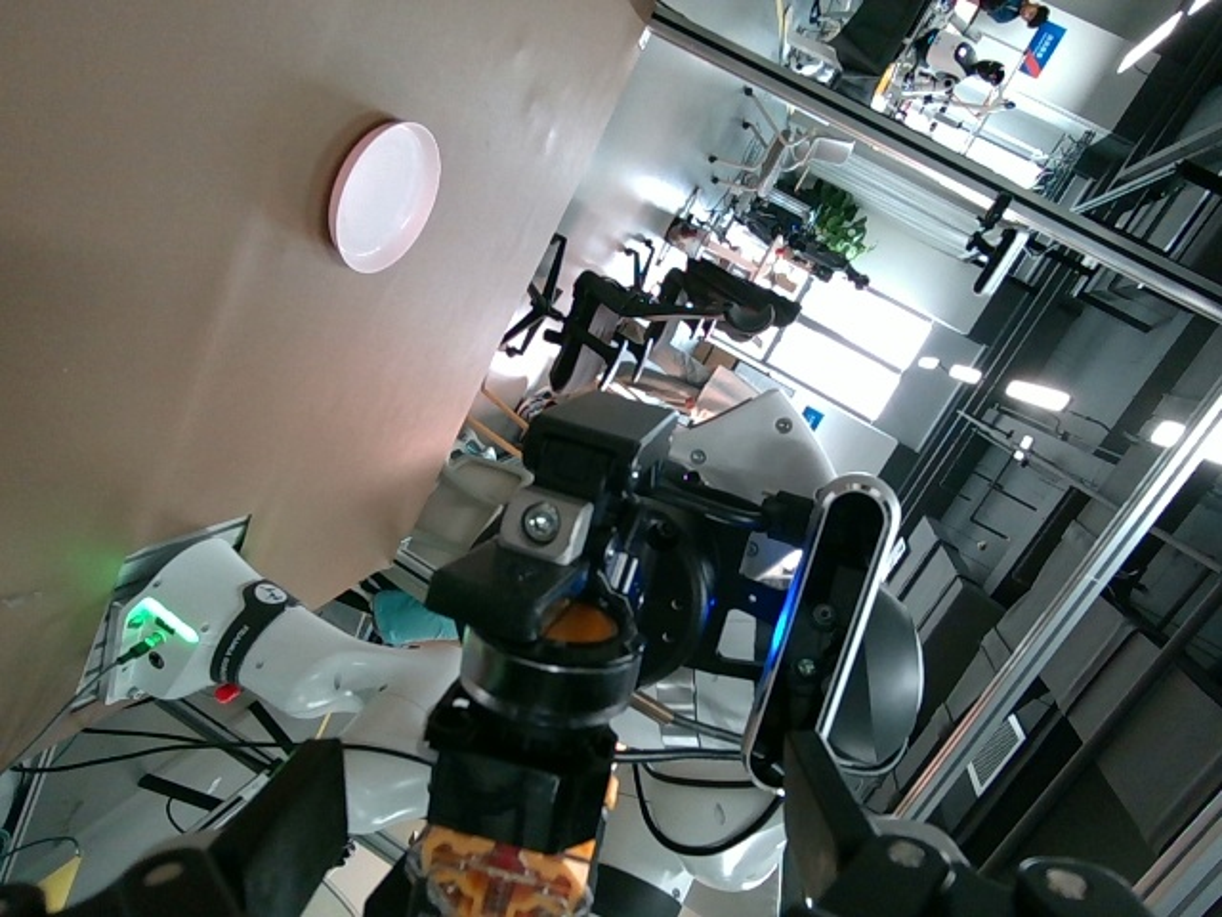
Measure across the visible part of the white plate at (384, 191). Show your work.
Actual span ≈ 18.1 cm
Edge pixels: (354, 268), (413, 122)
Span in pixels = √((413 - 354)² + (268 - 122)²) = 157 px
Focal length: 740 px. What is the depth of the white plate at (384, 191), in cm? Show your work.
Distance = focal length · actual span / span in pixels = 740 · 18.1 / 157 = 85.3 cm
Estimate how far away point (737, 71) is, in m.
1.38
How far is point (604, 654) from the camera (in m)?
0.22
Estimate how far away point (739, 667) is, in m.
0.27
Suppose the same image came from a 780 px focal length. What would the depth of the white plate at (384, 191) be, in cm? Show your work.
Distance = focal length · actual span / span in pixels = 780 · 18.1 / 157 = 89.9 cm
